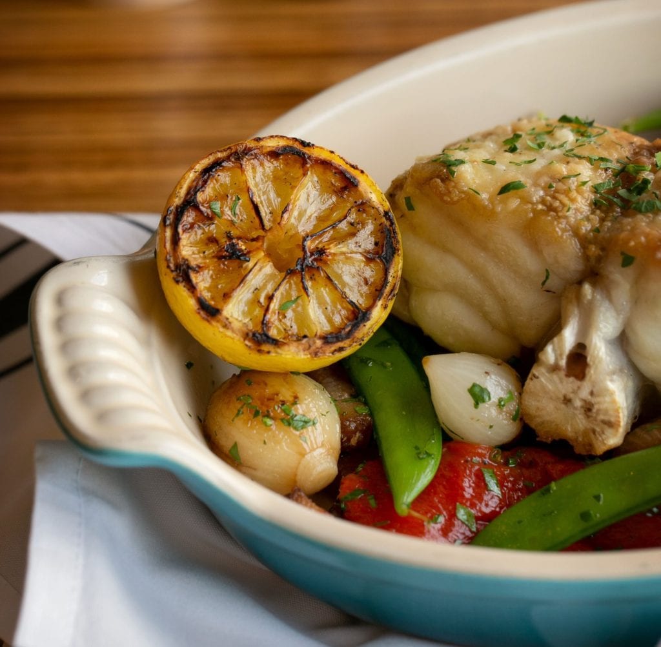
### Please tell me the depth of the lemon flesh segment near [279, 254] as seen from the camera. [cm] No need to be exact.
Roughly 34 centimeters.

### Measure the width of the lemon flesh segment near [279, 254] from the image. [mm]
Around 60 millimeters across.

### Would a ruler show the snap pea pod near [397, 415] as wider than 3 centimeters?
No

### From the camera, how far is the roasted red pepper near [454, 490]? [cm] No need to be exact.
It's roughly 33 centimeters from the lens.

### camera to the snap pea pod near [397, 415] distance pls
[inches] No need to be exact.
The snap pea pod near [397, 415] sits about 14 inches away.

